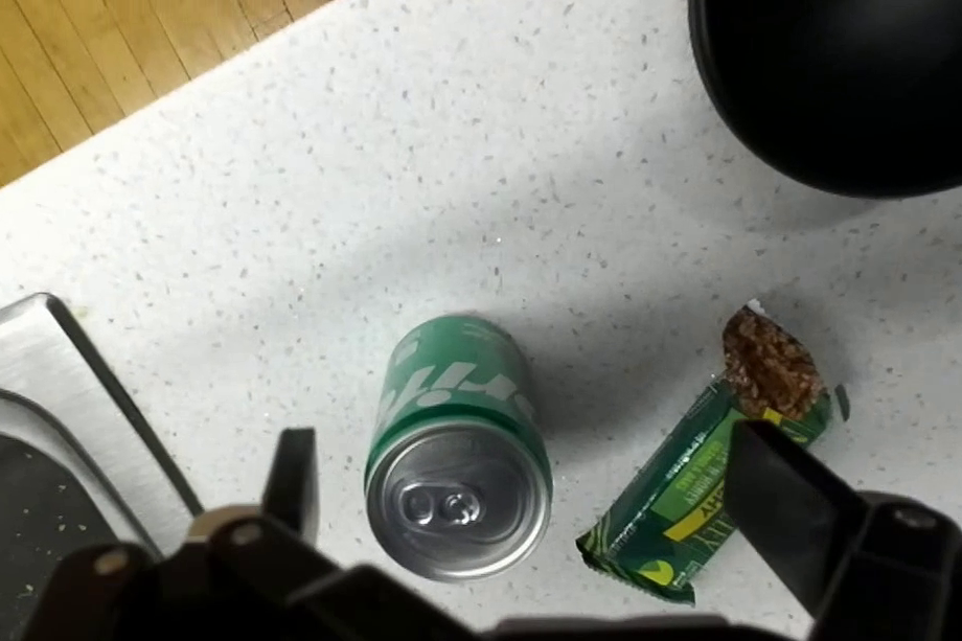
- How wide is the can from the gripper's point of view? No need to be exact. Answer in a sentence.
- The real-world width of the can is close to 5 centimeters.
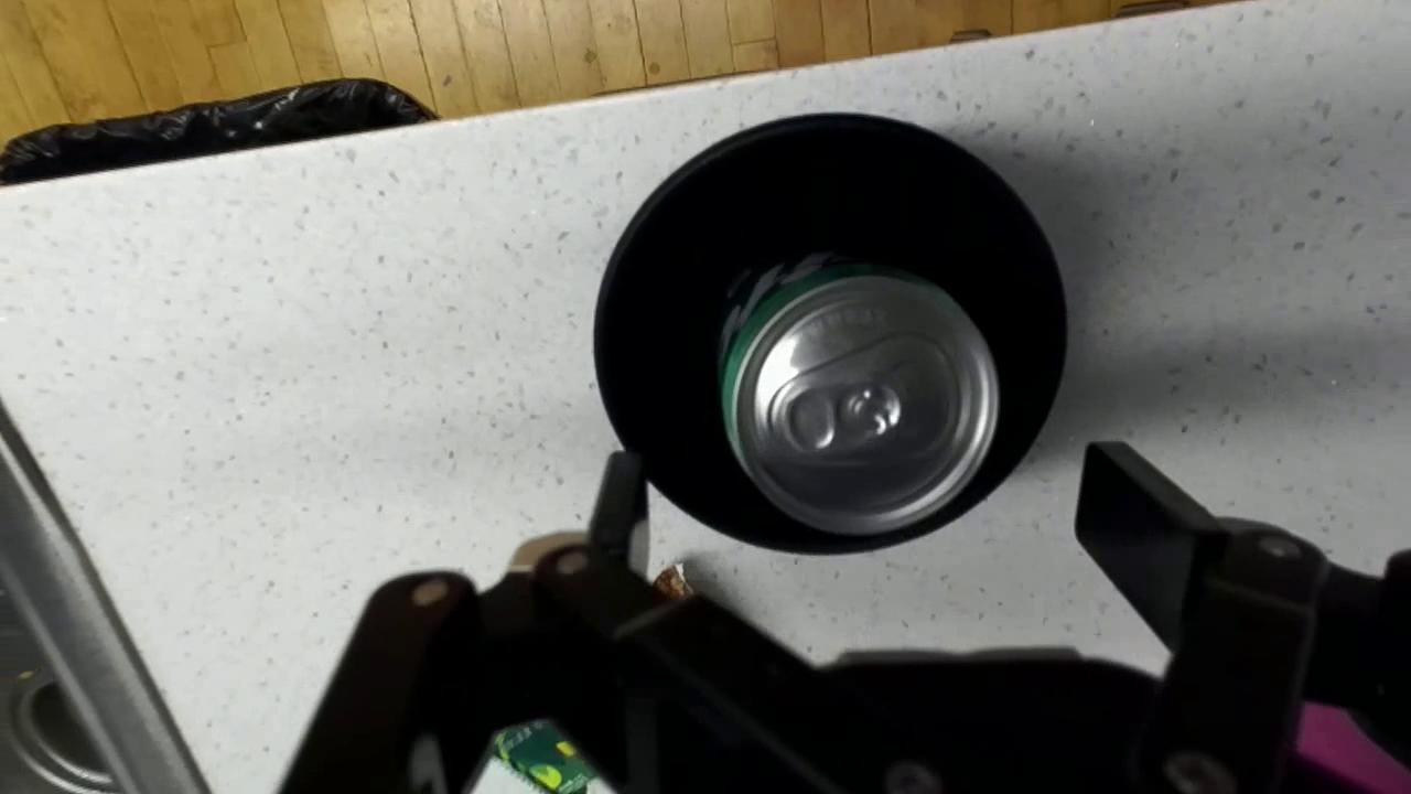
- How wide is the black bowl from the gripper's point of view? No need to be exact. Answer in a sentence.
- The real-world width of the black bowl is close to 13 centimeters.
